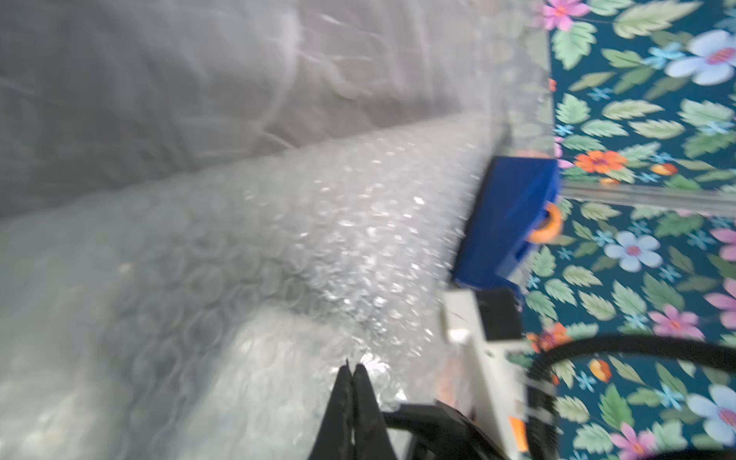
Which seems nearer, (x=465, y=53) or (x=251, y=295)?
(x=251, y=295)

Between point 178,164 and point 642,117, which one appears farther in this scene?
point 642,117

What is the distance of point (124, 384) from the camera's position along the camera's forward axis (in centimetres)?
9.7

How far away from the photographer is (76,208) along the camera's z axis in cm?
7.9

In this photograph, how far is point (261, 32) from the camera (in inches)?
4.18

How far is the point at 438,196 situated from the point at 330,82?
5.56 inches

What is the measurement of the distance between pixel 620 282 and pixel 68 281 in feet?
2.924

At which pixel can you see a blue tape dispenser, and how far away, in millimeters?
[510, 221], 276 millimeters

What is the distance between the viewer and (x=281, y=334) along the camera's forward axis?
143 mm

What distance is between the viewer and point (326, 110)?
0.443ft

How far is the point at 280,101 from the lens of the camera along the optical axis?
117 mm

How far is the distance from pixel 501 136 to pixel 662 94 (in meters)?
0.351

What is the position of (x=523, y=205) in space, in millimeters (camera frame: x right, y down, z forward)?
(162, -24, 274)

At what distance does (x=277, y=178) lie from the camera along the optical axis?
123mm

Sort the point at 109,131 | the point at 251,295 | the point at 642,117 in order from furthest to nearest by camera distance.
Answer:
the point at 642,117, the point at 251,295, the point at 109,131

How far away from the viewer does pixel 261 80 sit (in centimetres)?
11.0

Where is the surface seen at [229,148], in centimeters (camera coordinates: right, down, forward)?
(-5.7, -3.1, 10.6)

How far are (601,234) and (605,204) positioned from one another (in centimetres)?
7.5
